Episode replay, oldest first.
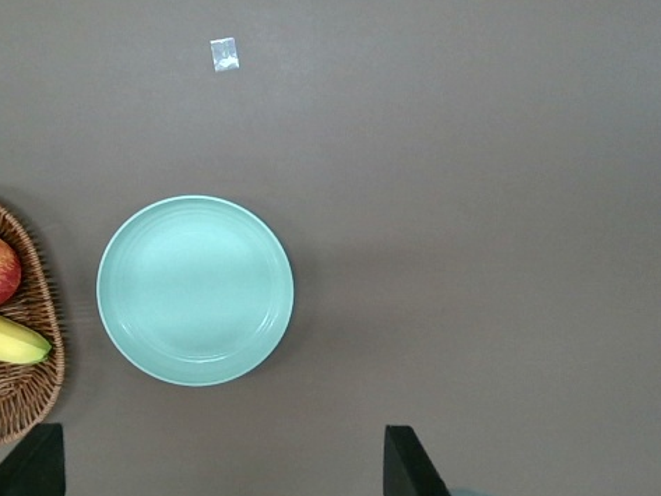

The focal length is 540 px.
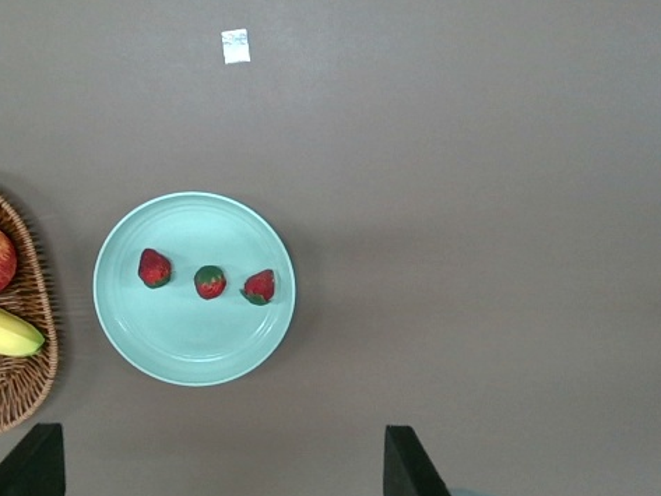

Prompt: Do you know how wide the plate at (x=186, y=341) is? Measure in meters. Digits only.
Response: 0.200

